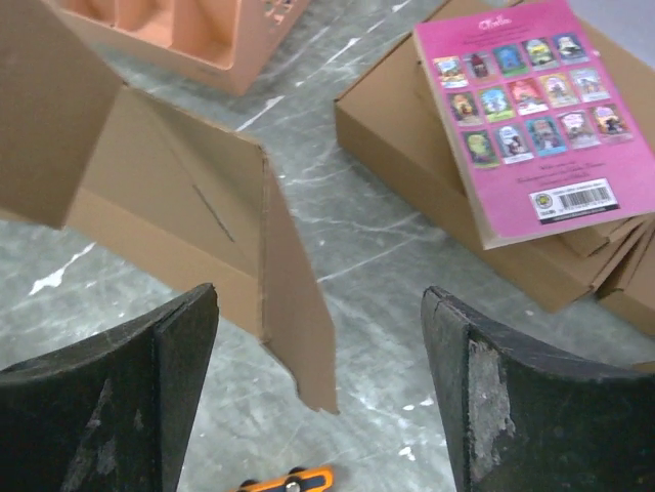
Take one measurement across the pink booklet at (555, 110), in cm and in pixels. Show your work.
Real size ≈ 13.0 cm
Edge pixels: (451, 146), (616, 90)
Apparent size = √((616 − 451)² + (146 − 90)²) = 174 px
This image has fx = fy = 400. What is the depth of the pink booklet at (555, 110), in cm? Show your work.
Depth = focal length × real size ÷ apparent size = 400 × 13.0 ÷ 174 = 29.9 cm
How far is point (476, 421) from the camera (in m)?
0.091
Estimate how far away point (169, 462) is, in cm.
10.4
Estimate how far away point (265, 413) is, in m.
0.331
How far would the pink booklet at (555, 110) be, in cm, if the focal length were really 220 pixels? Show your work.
Depth = focal length × real size ÷ apparent size = 220 × 13.0 ÷ 174 = 16.4 cm
